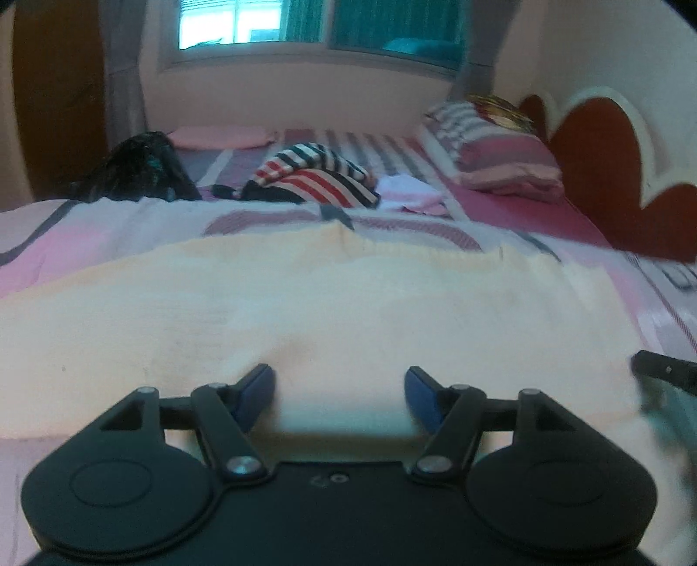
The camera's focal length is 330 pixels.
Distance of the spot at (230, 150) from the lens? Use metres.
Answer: 1.243 metres.
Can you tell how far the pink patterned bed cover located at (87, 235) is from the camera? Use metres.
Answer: 0.237 metres.
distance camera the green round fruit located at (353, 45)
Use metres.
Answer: Green round fruit not visible.
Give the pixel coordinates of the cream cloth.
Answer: (304, 304)
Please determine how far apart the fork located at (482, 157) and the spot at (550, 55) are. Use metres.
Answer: Not found.
